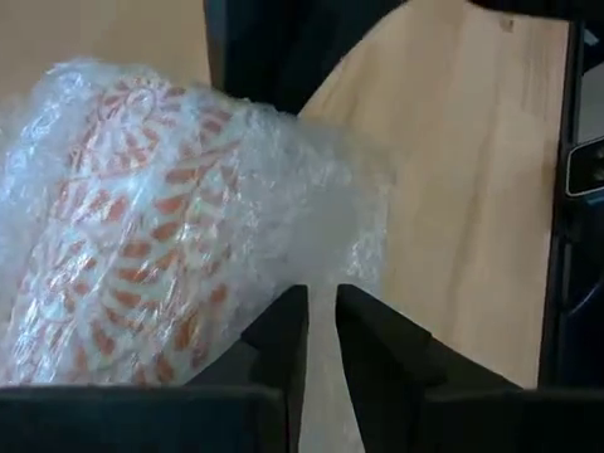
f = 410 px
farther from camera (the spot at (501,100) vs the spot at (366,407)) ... the spot at (501,100)
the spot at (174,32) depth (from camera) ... 20.9 centimetres
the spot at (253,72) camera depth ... 13.1 centimetres
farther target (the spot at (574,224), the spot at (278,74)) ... the spot at (574,224)
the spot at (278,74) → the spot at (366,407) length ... 10.3 centimetres
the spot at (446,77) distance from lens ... 29.5 centimetres
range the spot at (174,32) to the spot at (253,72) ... 10.7 centimetres
